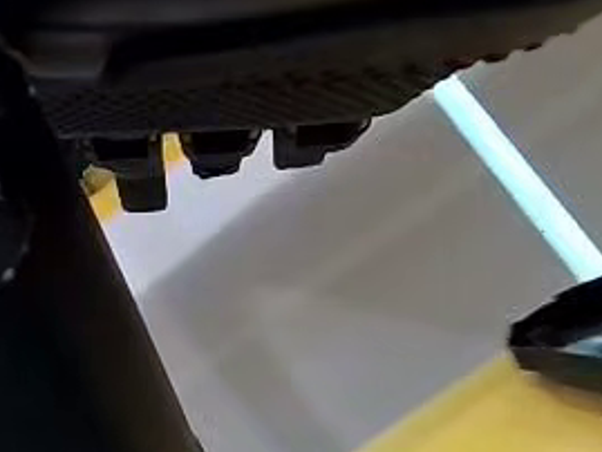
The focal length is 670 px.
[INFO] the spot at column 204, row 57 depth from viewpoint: 6.3 centimeters.
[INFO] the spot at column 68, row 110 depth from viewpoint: 6.8 centimeters.
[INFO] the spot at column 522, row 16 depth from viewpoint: 6.8 centimeters.
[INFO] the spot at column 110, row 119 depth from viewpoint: 7.2 centimeters.
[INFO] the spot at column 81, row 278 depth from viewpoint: 5.9 centimeters.
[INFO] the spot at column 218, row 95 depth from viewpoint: 7.1 centimeters.
